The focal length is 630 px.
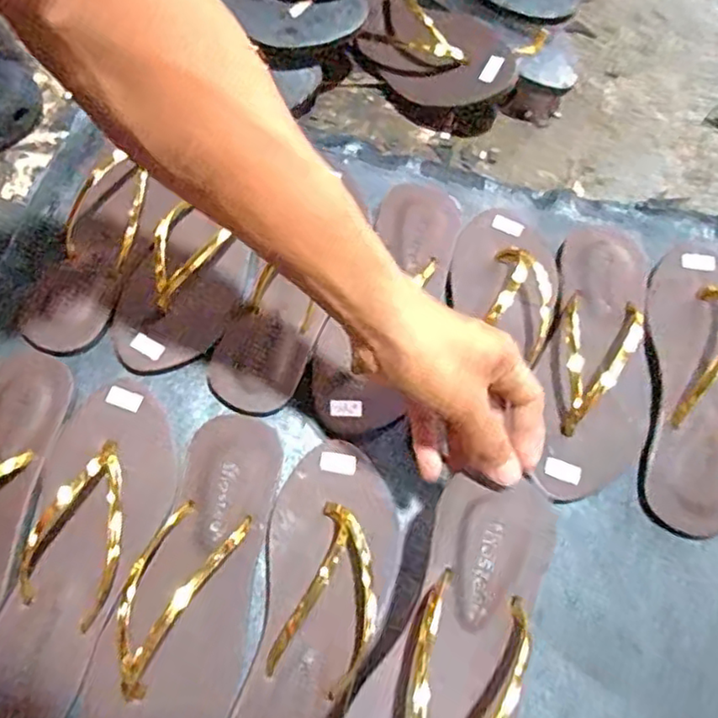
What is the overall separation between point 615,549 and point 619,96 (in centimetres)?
44.2

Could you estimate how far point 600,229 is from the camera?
1.899 ft

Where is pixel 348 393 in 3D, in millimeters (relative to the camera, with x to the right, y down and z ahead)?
(-9, 26, 492)

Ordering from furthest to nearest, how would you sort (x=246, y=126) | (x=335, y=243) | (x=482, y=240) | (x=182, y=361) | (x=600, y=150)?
1. (x=600, y=150)
2. (x=482, y=240)
3. (x=182, y=361)
4. (x=335, y=243)
5. (x=246, y=126)

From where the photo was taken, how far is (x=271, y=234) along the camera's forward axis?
326mm

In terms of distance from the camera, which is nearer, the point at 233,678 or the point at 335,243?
the point at 335,243

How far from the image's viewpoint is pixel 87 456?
45.3cm

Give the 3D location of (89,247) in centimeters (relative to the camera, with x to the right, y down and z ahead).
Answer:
(-22.9, -9.5, 51.5)

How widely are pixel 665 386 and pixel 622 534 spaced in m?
0.120

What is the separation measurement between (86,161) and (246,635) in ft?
1.399

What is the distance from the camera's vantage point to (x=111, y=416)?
464mm

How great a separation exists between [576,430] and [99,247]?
413 mm

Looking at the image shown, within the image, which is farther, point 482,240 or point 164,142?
point 482,240

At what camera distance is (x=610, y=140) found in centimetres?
63.2

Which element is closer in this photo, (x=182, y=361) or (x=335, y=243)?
(x=335, y=243)

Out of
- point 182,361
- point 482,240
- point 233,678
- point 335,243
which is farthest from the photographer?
point 482,240

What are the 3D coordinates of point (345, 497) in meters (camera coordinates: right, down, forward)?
(-0.011, 0.100, 0.469)

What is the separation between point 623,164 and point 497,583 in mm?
433

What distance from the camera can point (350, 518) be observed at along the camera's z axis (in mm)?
449

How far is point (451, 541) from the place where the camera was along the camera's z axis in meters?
0.395

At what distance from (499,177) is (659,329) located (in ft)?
0.649

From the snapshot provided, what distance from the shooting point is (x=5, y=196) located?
555 millimetres

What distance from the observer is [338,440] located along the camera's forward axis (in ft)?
1.578
